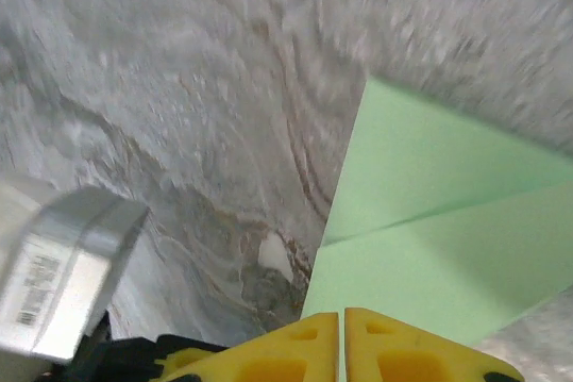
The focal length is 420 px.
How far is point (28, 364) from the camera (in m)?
0.133
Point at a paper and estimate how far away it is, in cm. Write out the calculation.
Pixel: (456, 273)
Edge pixels: (482, 205), (514, 319)
Span in pixels = √((514 − 482)² + (319 − 205)²) = 118 px
True span ≈ 3.1 cm
Distance = focal length × true span / span in pixels = 420 × 3.1 / 118 = 11.0 cm
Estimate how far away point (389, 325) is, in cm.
8.1
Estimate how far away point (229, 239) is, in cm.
19.2
